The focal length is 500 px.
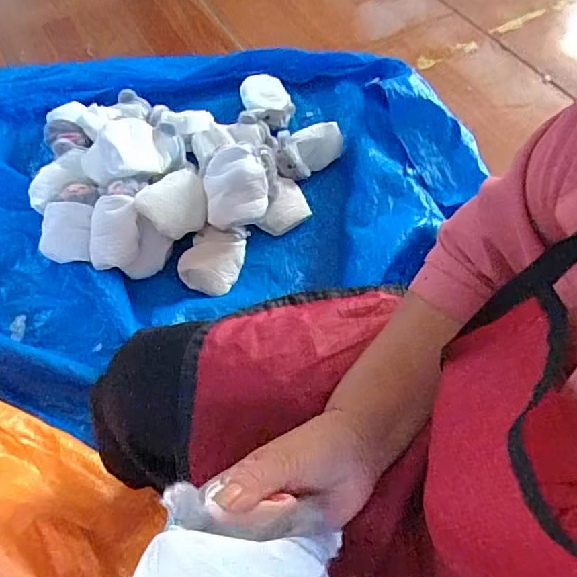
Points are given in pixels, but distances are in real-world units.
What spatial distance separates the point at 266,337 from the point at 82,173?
2.504 feet

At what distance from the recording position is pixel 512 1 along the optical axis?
4.761ft

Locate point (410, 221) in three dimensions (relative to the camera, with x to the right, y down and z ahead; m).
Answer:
(0.224, -0.127, 0.941)

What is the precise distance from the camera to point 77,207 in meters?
0.956

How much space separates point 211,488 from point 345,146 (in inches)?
34.94

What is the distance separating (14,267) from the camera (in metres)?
0.976

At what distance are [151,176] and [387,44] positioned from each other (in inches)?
31.19

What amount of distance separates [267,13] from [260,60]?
0.667 ft

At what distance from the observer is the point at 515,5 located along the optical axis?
1438 mm

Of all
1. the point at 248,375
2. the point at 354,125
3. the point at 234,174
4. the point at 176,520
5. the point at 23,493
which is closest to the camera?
the point at 176,520

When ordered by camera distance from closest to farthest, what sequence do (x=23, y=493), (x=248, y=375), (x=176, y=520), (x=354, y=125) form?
(x=176, y=520)
(x=248, y=375)
(x=23, y=493)
(x=354, y=125)

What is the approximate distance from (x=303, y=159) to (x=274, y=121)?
0.387 feet

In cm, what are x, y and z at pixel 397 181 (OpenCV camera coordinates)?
(22.0, -22.0, 102.2)

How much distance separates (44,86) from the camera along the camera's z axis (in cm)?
112.1

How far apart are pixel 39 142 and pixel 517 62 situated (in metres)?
1.216

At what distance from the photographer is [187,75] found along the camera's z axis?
117.6 cm

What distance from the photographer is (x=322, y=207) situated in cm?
105.0

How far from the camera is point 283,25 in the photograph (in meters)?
1.307

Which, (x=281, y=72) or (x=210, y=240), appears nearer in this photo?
(x=210, y=240)

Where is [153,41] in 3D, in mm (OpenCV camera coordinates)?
(-383, -704, 1348)

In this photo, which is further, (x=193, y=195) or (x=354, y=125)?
(x=354, y=125)

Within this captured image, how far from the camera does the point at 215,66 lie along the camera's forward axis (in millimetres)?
1189

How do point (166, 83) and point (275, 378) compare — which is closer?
point (275, 378)
